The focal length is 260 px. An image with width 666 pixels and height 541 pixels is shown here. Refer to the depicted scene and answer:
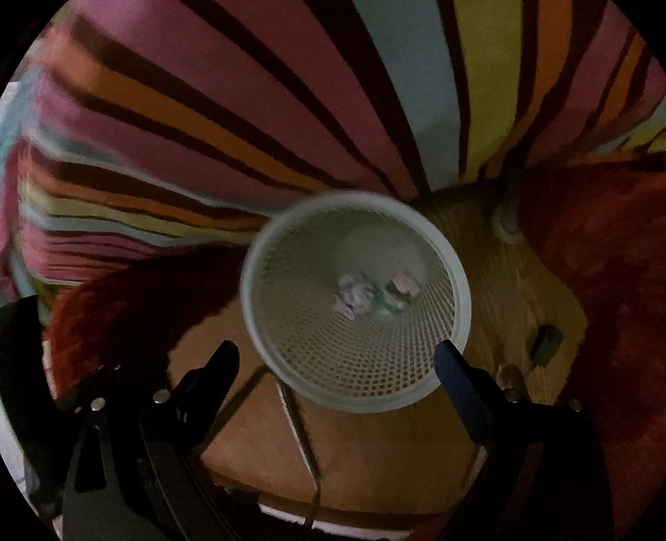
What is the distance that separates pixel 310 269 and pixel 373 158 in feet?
0.778

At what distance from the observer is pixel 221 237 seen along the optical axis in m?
0.281

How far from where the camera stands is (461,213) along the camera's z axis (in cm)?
38.5

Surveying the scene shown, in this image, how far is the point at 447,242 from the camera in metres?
0.205

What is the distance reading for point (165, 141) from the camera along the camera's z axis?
0.308 ft

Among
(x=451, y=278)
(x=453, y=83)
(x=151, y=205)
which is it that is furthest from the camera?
(x=451, y=278)

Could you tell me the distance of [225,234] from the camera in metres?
0.269

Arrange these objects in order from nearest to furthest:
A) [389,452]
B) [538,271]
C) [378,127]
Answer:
[378,127] < [538,271] < [389,452]

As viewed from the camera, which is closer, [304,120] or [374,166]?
[304,120]

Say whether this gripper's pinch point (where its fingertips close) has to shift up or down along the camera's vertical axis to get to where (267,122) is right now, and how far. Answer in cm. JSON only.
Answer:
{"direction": "up", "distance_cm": 11.0}

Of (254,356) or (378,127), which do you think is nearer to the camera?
(378,127)

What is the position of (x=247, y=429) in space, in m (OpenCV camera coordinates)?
(-0.271, 0.471, 0.627)

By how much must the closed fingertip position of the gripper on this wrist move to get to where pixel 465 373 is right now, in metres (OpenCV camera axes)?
(0.046, 0.000, -0.049)

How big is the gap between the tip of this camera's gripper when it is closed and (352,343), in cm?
26.2

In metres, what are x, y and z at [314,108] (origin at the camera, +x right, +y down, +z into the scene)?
(-0.011, -0.078, 0.103)

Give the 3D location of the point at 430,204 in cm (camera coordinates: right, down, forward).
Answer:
(15.5, -11.4, 39.9)

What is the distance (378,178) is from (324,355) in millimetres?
247

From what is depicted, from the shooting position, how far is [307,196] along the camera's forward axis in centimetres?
21.5

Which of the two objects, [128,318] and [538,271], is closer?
[128,318]

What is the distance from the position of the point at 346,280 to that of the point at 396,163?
0.886 feet

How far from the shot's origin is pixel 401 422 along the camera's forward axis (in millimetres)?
482

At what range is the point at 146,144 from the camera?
90 millimetres

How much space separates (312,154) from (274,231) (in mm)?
120

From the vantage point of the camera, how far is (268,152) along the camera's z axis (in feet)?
0.434

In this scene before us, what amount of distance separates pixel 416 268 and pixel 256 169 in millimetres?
310

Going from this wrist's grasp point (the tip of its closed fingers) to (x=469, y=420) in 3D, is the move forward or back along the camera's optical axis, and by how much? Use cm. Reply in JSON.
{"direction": "back", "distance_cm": 5.9}

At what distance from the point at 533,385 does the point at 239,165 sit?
59.5cm
